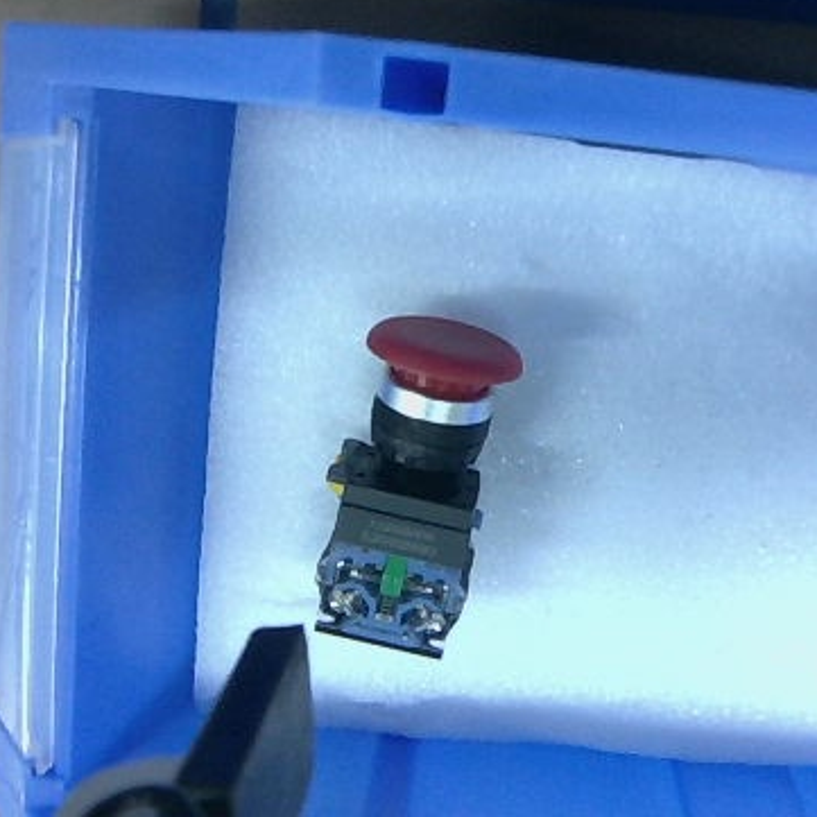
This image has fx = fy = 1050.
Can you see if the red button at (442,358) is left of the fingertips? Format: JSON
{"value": true}
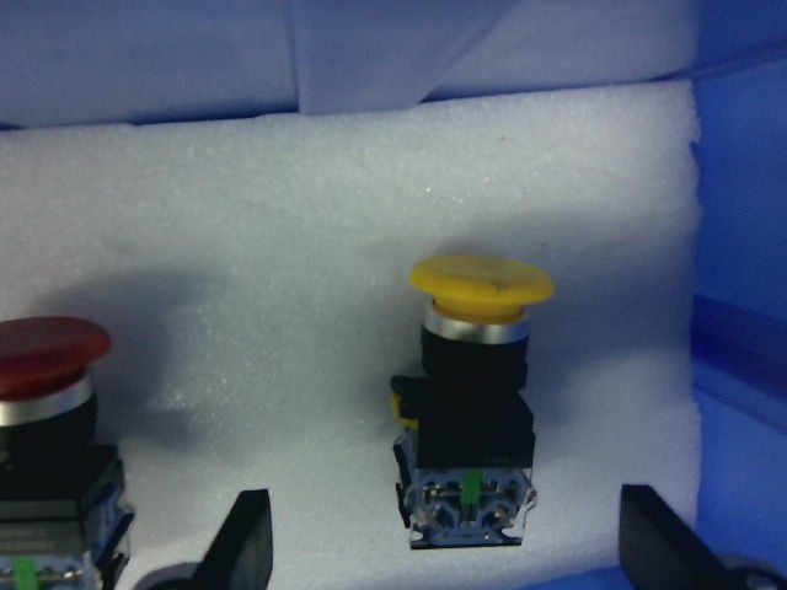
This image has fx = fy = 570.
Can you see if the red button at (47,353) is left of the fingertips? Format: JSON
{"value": true}
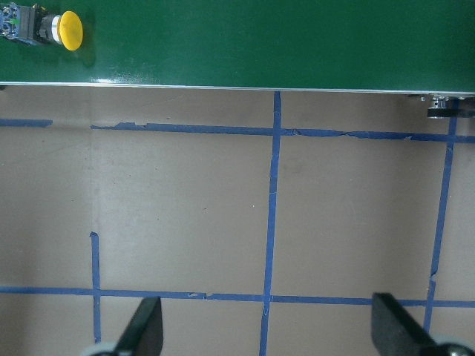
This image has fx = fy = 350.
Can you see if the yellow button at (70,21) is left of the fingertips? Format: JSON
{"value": true}
